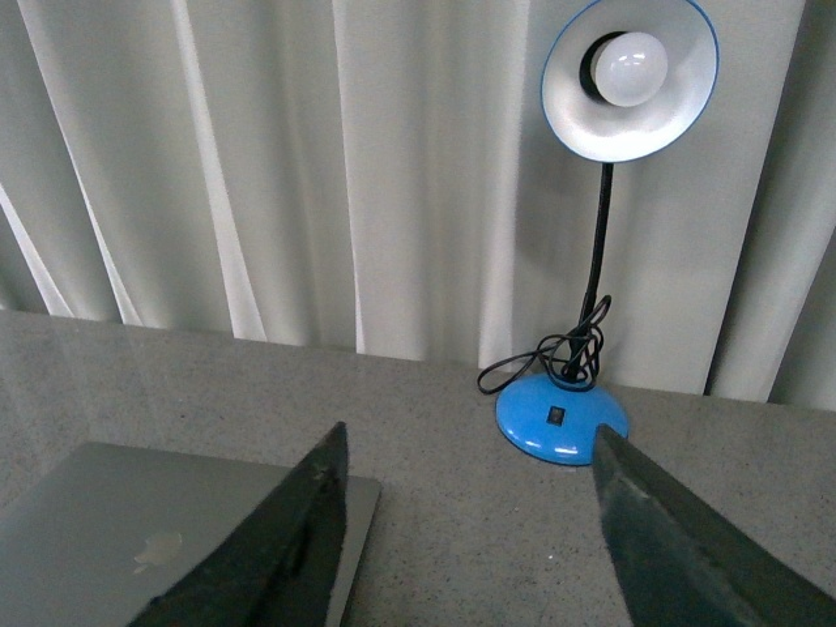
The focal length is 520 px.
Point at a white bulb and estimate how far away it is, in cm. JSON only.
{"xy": [631, 68], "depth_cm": 35.5}
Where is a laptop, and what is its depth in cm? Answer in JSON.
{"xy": [123, 519], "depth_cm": 43.7}
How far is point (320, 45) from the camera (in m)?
0.53
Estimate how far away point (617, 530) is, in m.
0.09
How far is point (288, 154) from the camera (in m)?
0.59
